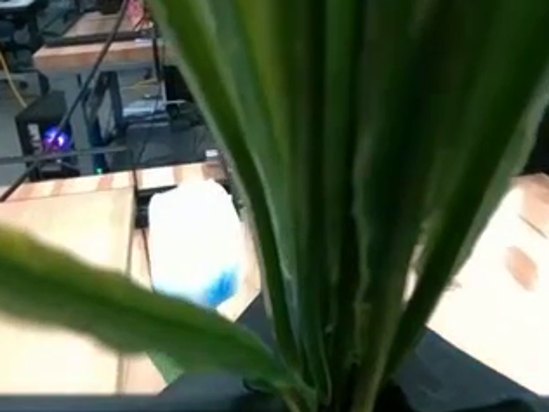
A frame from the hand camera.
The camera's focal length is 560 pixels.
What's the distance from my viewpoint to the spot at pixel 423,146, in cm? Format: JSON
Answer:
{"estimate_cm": 6.5}
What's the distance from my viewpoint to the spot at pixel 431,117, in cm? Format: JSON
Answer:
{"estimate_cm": 6.3}
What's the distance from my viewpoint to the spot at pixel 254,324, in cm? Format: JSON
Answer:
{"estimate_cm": 7.8}
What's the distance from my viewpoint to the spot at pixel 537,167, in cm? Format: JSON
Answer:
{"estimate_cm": 76.5}
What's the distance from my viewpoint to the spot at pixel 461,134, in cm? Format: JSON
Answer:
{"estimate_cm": 6.4}
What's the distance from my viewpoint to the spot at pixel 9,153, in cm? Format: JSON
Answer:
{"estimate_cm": 305.0}
